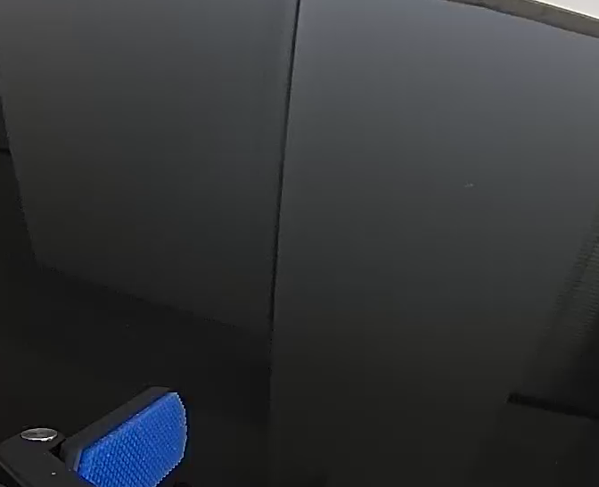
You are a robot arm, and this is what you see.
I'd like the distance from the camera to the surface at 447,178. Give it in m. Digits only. 0.283
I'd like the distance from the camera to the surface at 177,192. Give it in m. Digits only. 0.267
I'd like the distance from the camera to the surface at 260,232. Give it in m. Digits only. 0.252
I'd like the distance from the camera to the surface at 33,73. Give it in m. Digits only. 0.333
